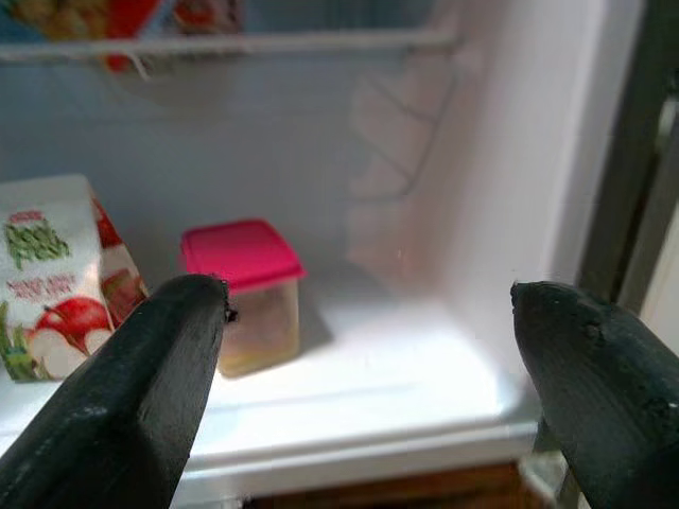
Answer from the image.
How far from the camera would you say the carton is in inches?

9.7

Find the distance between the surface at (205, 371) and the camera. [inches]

3.4

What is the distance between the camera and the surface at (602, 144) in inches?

6.6

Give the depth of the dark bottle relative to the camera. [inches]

no dark bottle visible

